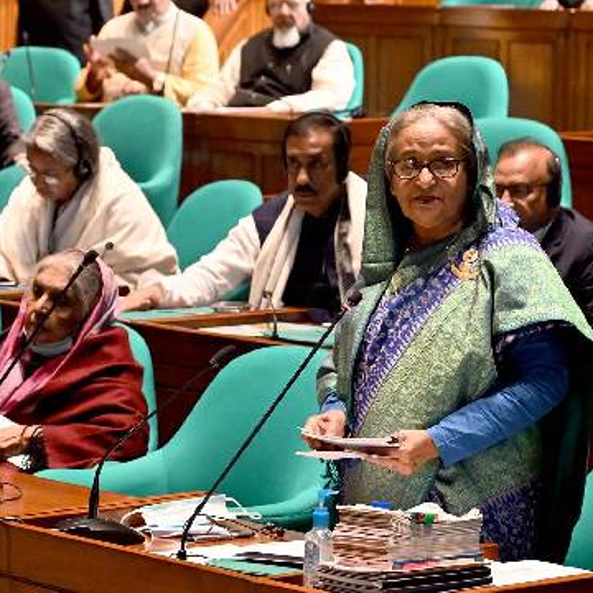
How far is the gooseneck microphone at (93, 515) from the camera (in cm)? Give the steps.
Edges: (225, 348), (95, 540)
Physical size parallel to the image plane ≈ 26.8 cm
Size in pixels = √((225 − 95)² + (540 − 348)²) = 232 px
Focal length ≈ 4970 px
Distance from the camera = focal length × physical size ÷ size in pixels = 4970 × 26.8 ÷ 232 = 574.1 cm
